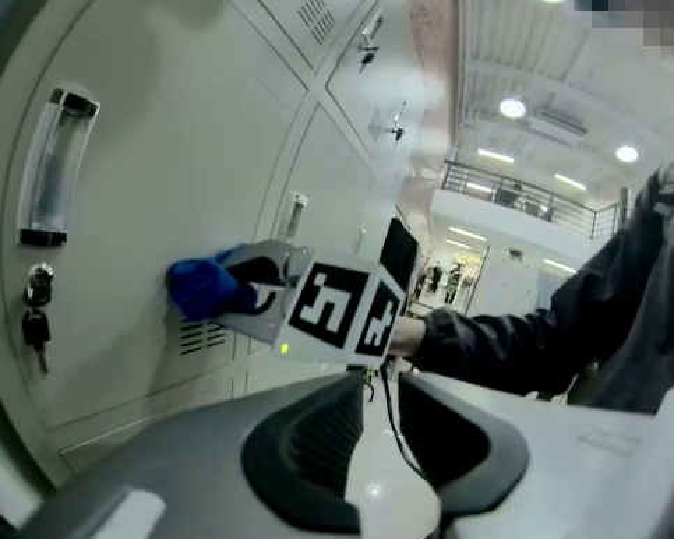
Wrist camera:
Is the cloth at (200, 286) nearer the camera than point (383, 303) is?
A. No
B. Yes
A
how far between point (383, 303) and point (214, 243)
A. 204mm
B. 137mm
A
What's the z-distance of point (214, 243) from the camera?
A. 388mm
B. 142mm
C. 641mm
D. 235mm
D
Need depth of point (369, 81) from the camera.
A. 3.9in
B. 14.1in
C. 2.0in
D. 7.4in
B
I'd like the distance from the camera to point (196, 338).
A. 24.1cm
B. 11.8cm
A
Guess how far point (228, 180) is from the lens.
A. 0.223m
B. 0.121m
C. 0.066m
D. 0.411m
A
